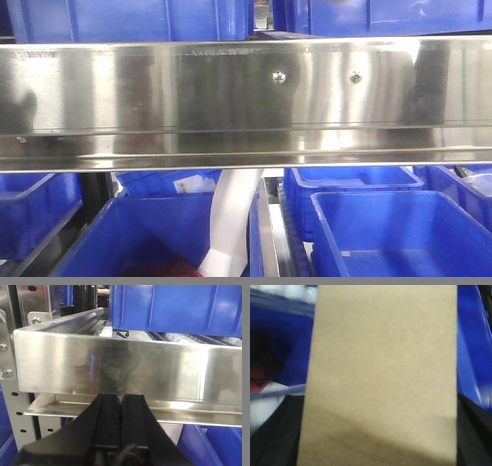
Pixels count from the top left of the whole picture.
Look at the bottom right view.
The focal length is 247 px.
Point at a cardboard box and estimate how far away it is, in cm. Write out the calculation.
Position in the image: (383, 346)
Edge pixels: (311, 351), (456, 351)
Span in pixels = 456 - 311 = 145 px
Actual span ≈ 5.2 cm
Distance = focal length × actual span / span in pixels = 247 × 5.2 / 145 = 8.9 cm
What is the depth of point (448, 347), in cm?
8.9
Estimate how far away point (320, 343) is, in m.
0.091
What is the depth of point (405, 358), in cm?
8.8
